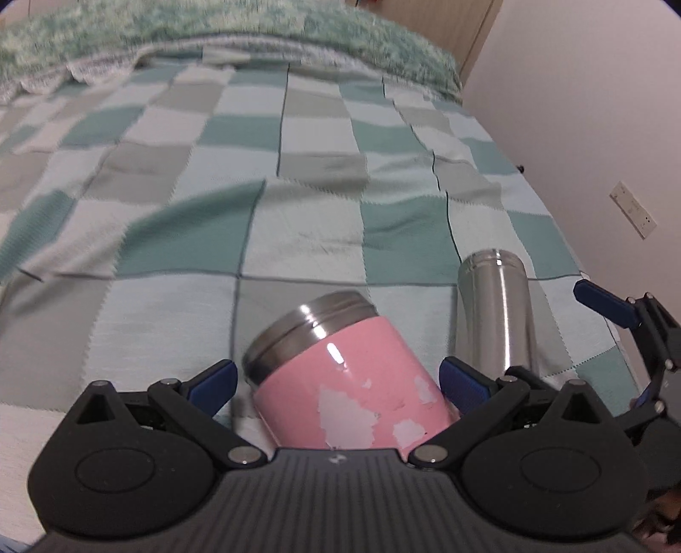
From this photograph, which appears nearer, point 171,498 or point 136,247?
point 171,498

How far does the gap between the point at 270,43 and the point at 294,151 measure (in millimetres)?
370

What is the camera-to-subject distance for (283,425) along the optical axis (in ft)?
0.397

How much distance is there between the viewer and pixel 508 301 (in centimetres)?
20.2

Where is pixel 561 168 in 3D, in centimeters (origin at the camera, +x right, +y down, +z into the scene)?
(104.8, -54.7, 116.8)

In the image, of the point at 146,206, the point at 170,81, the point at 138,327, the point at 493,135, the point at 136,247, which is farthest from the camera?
the point at 493,135

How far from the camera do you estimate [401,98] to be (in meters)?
0.542

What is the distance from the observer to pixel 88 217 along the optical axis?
8.13 inches

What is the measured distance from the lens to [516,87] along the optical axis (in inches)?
52.81

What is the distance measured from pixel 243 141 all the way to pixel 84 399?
33.5cm

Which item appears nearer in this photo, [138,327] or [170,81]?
[138,327]

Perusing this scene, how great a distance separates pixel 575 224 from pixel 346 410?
1499mm

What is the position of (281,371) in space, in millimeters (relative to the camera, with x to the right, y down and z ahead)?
(-24, 35, 124)

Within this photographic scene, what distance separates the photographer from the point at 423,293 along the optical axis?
255mm

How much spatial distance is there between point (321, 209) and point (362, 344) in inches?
7.12

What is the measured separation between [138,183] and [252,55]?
1.367 feet

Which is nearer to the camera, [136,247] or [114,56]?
[136,247]

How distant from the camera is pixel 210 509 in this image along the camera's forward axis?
0.141ft

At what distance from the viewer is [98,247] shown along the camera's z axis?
0.629ft

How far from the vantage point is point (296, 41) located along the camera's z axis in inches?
20.19

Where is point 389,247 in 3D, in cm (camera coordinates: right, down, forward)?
(4.3, -3.1, 27.6)

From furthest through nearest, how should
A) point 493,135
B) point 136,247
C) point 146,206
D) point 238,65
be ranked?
point 493,135, point 238,65, point 146,206, point 136,247

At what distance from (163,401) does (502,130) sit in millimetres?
1972
